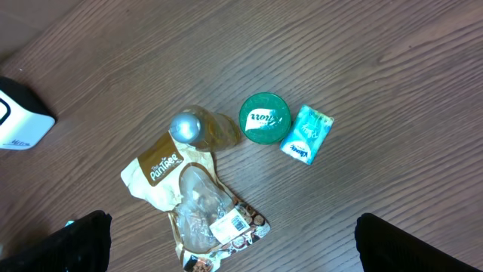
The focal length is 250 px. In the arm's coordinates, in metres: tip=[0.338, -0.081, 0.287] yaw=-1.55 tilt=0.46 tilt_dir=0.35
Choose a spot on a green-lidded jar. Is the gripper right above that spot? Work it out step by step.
Green-lidded jar: pixel (266, 118)
Spot straight below the gripper: (269, 158)
Error right in the image ≈ -0.002 m
Error up in the image ≈ 0.056 m
Image right, in the arm's axes = (cos(yaw), sin(yaw)) = (cos(-1.55), sin(-1.55)) = (0.021, -1.000)
Image up, in the arm's axes = (-sin(yaw), cos(yaw)) = (1.000, 0.021)
Move = error right × image right + error up × image up = -0.002 × (0.021, -1.000) + 0.056 × (1.000, 0.021) = (0.056, 0.003) m
Goal = tip + move = (0.338, -0.081) + (0.056, 0.003) = (0.394, -0.078) m
Distance to move = √(0.056² + 0.003²) = 0.056 m
Lined up (within 0.02 m)? 0.056 ≥ 0.02, so no
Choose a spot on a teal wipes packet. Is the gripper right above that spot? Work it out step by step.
Teal wipes packet: pixel (300, 144)
Spot straight below the gripper: (269, 158)
Error right in the image ≈ 0.045 m
Error up in the image ≈ 0.022 m
Image right, in the arm's axes = (cos(yaw), sin(yaw)) = (cos(-1.55), sin(-1.55)) = (0.021, -1.000)
Image up, in the arm's axes = (-sin(yaw), cos(yaw)) = (1.000, 0.021)
Move = error right × image right + error up × image up = 0.045 × (0.021, -1.000) + 0.022 × (1.000, 0.021) = (0.023, -0.045) m
Goal = tip + move = (0.338, -0.081) + (0.023, -0.045) = (0.361, -0.126) m
Distance to move = √(0.023² + (-0.045)²) = 0.051 m
Lined up (within 0.02 m)? 0.051 ≥ 0.02, so no
